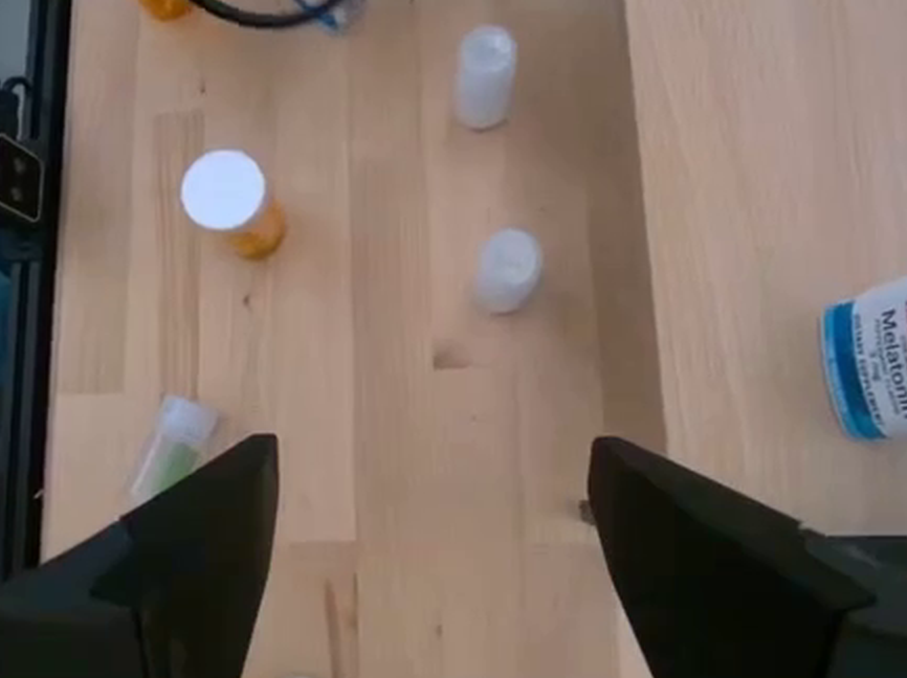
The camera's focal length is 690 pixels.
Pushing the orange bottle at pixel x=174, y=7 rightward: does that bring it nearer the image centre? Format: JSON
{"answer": "yes"}
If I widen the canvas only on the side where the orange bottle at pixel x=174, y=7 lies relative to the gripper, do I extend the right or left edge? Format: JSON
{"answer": "left"}
